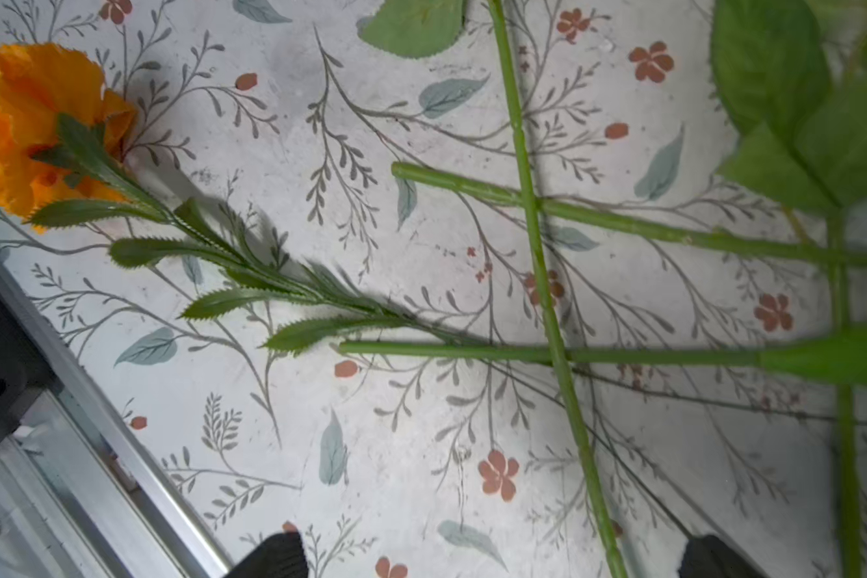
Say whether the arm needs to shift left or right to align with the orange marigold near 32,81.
left
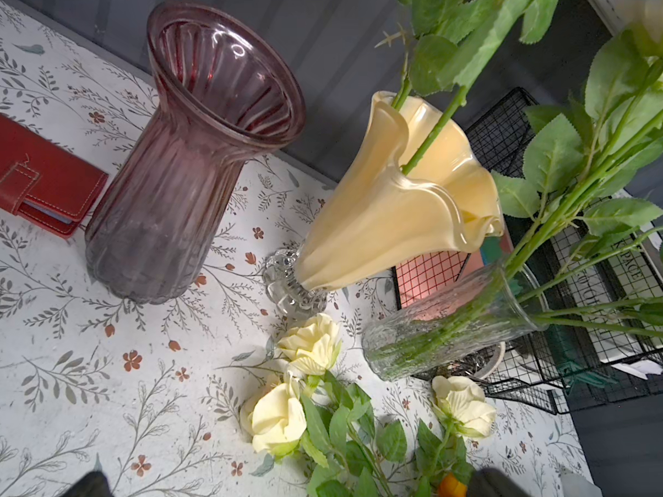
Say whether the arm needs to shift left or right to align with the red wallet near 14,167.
left
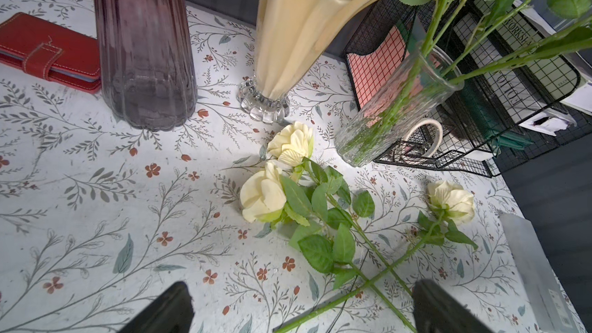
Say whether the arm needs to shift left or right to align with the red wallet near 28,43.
left
